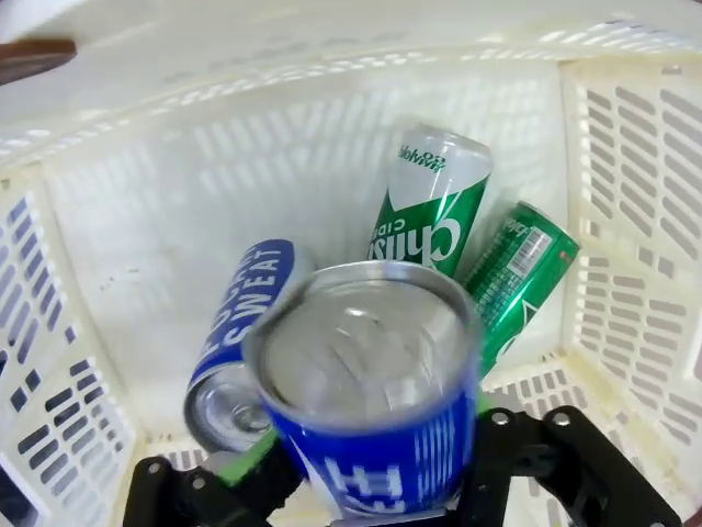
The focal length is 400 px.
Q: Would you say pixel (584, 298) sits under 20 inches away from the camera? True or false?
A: true
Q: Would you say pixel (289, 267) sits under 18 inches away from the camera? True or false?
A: true
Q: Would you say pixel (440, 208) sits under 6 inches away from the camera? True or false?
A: false
